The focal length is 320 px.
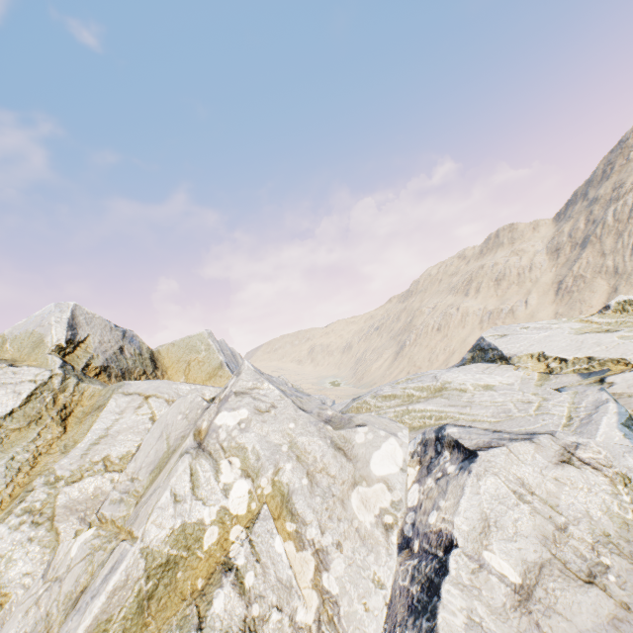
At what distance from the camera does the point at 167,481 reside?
568 centimetres

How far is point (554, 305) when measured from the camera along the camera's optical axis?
53.9 meters

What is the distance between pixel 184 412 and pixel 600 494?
8229 mm

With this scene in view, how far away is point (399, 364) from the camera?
76.0 m

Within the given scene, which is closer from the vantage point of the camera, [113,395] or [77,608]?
[77,608]

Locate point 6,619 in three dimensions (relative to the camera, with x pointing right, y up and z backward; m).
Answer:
(-6.52, -6.38, -6.66)

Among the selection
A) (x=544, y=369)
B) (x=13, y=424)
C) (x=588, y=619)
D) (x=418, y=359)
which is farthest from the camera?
(x=418, y=359)

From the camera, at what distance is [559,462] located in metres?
5.15

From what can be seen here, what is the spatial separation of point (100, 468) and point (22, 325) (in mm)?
8152

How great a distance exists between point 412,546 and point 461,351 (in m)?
61.1

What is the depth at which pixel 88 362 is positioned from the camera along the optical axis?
40.9ft

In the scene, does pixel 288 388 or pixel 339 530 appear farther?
pixel 288 388

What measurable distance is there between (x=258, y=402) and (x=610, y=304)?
642 inches

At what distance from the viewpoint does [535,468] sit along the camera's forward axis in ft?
16.8

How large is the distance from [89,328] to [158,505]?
11.1m

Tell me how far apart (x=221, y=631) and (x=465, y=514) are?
3700 millimetres

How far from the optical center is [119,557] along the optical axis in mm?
4879

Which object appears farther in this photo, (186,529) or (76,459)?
(76,459)

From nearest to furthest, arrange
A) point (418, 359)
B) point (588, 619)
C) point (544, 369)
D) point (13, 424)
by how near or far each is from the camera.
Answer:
point (588, 619)
point (13, 424)
point (544, 369)
point (418, 359)

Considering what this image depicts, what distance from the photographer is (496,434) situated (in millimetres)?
6008

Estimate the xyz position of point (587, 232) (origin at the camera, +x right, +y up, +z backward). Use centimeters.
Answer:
(5184, 1596, -6044)

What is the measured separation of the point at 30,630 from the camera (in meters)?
5.76

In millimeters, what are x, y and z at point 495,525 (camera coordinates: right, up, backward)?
(2618, -3067, -4641)
